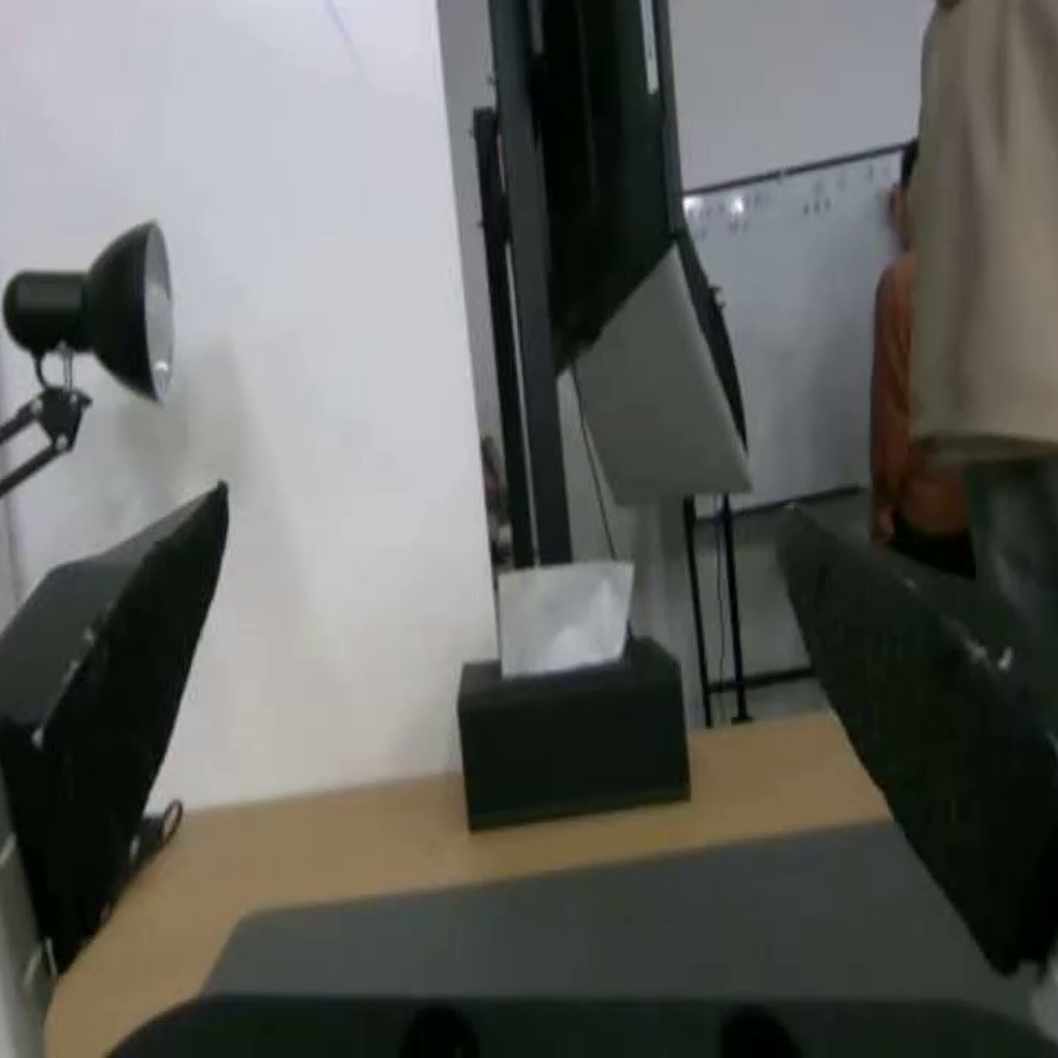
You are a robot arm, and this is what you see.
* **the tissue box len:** 19.8 cm.
